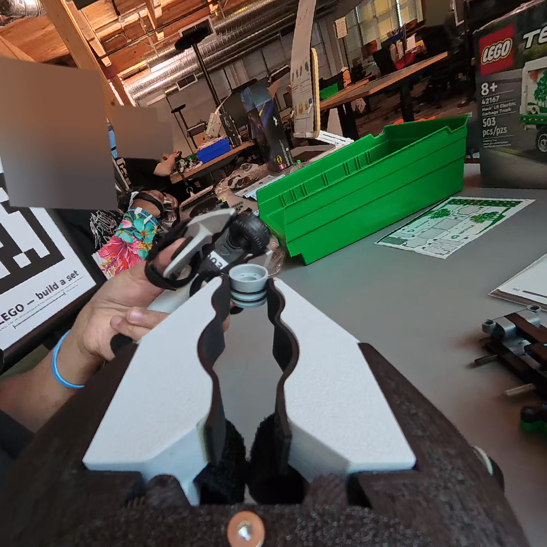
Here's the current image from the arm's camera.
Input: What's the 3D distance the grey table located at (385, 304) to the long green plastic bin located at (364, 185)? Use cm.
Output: approx. 20.1 centimeters
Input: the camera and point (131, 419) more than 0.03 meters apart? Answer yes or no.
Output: yes
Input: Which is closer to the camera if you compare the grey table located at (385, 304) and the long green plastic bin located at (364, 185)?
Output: the grey table
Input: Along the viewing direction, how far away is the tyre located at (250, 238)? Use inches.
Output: approx. 8.7 inches
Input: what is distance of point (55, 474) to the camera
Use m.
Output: approx. 0.054 meters
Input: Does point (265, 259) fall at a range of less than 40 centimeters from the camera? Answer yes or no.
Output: yes
